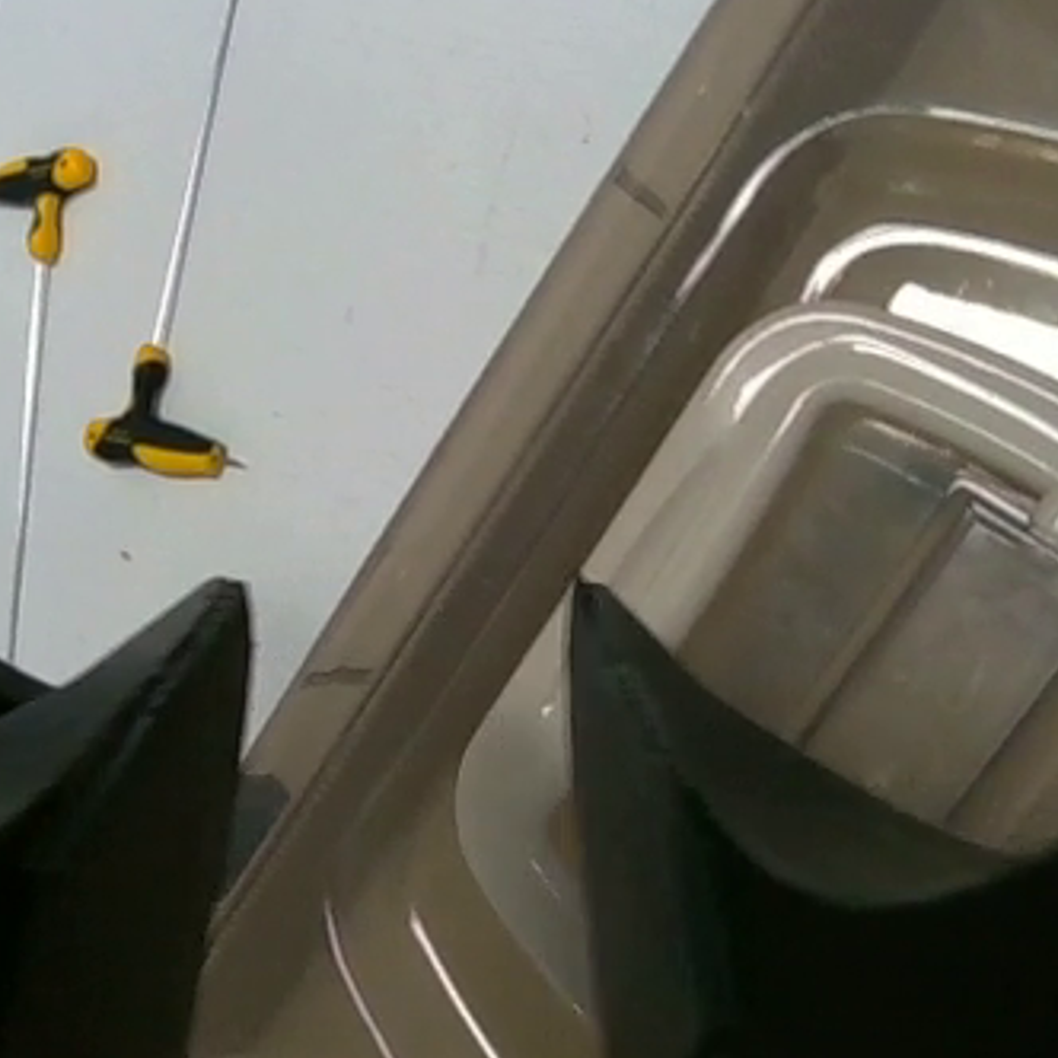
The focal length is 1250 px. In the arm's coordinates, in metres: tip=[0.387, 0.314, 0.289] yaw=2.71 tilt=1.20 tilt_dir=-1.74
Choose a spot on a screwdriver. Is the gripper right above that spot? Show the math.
Screwdriver: at (135, 438)
Where the gripper would land: (931, 709)
Error right in the picture ≈ -0.324 m
Error up in the picture ≈ 0.123 m
Picture right, in the arm's axes = (cos(yaw), sin(yaw)) = (cos(2.71), sin(2.71)) = (-0.908, 0.418)
Picture up, in the arm's axes = (-sin(yaw), cos(yaw)) = (-0.418, -0.908)
Move = error right × picture right + error up × picture up = -0.324 × (-0.908, 0.418) + 0.123 × (-0.418, -0.908) = (0.243, -0.247) m
Goal = tip + move = (0.387, 0.314) + (0.243, -0.247) = (0.630, 0.067) m
Length of the move = √(0.243² + (-0.247)²) = 0.346 m
Lined up (within 0.02 m)? 0.346 ≥ 0.02, so no
